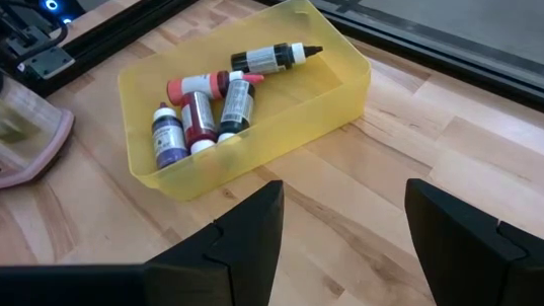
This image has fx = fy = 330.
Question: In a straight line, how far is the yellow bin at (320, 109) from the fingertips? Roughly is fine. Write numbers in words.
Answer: Twenty-three centimetres

